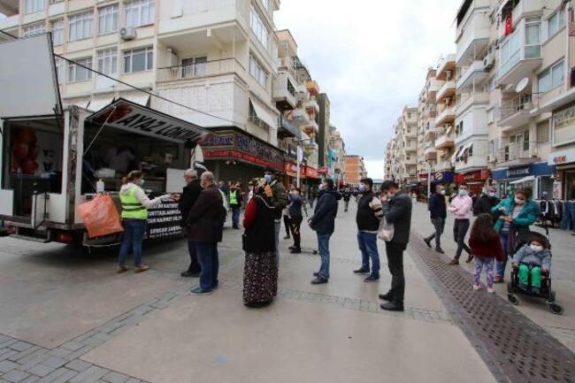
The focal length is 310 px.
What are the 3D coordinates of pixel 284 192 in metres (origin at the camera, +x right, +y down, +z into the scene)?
(-0.05, 0.01, 4.73)

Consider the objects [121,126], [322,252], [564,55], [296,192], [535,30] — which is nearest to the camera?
[322,252]

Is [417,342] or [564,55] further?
[564,55]

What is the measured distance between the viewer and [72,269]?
5.53 metres

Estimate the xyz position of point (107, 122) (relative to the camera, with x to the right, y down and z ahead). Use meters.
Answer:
(-3.63, -1.39, 6.18)

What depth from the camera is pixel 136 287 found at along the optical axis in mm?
4680

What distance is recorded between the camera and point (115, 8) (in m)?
21.8

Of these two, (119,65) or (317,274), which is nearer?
(317,274)

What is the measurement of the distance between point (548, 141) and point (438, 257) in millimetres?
17370

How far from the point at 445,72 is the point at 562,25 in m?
21.8

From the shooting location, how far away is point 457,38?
107 feet

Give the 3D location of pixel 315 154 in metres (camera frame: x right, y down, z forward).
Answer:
(4.41, -5.89, 48.53)

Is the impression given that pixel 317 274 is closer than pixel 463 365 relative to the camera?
No

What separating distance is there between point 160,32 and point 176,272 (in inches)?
774

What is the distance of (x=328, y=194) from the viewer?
541 centimetres

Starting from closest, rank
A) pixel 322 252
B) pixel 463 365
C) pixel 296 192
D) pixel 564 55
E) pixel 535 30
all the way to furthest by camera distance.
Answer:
1. pixel 463 365
2. pixel 322 252
3. pixel 296 192
4. pixel 564 55
5. pixel 535 30

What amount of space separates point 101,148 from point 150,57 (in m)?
15.2

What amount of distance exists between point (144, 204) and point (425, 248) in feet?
24.7

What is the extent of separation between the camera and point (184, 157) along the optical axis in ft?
30.0

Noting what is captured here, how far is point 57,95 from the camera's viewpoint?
524 cm

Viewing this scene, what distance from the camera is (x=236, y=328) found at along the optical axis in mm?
3436

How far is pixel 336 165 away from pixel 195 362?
258 ft

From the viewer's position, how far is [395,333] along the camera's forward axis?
3455 mm
